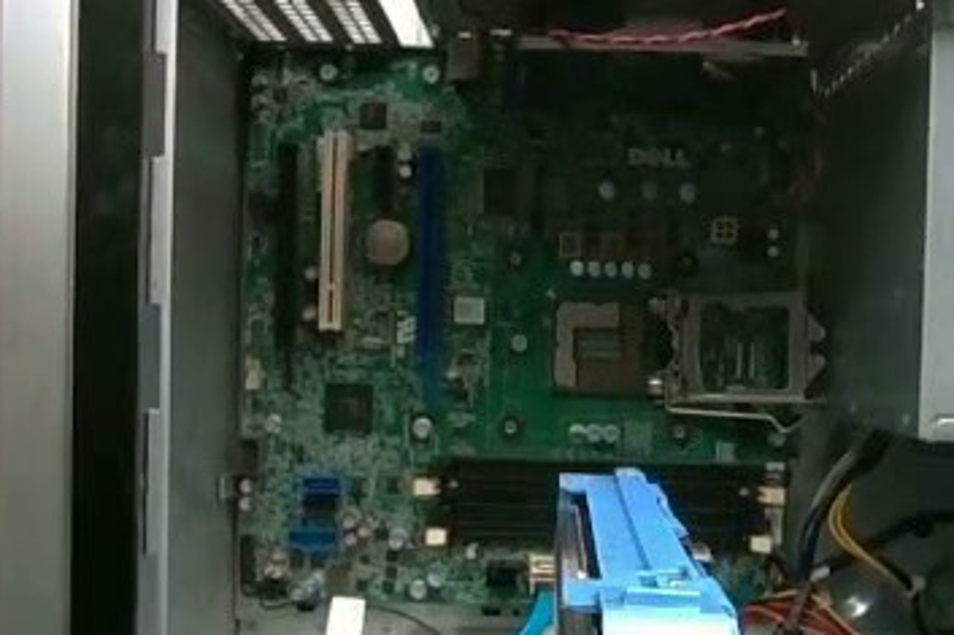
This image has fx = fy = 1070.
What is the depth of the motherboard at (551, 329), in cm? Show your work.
Real span: about 24.8 cm
Edges: (244, 325), (816, 333)
Apparent span = sqrt((816 - 244)^2 + (333 - 325)^2) = 572 px
Distance from the camera = focal length * real span / apparent span = 1070 * 24.8 / 572 = 46.4 cm
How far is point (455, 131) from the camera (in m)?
0.470
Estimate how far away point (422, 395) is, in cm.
47.2
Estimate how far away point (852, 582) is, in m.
0.485
